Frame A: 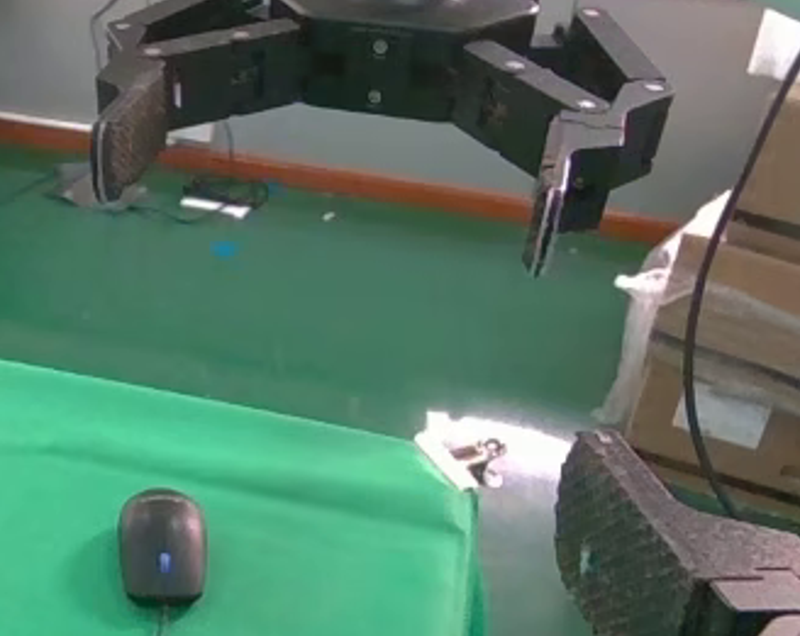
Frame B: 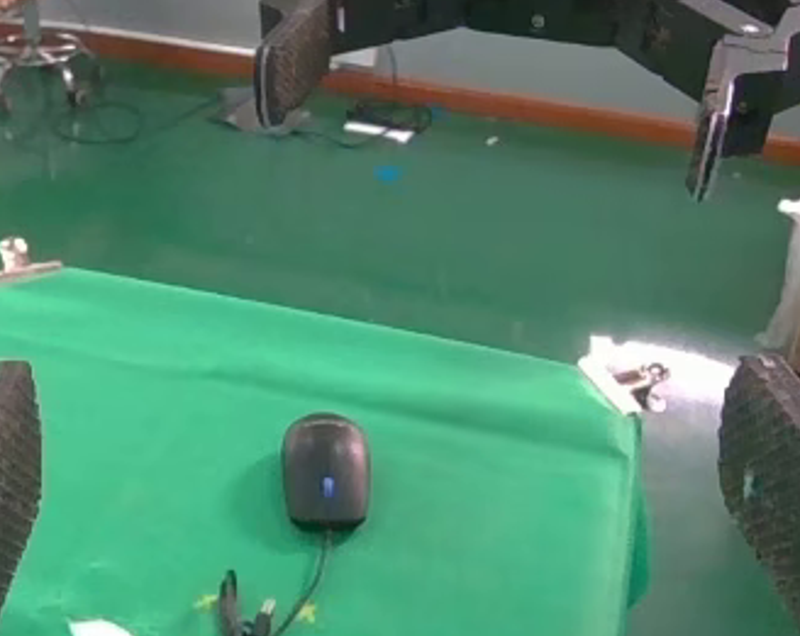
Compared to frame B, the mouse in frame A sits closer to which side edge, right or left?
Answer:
Left
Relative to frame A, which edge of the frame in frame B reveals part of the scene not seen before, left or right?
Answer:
Left
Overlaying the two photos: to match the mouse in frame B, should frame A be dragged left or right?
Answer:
Right
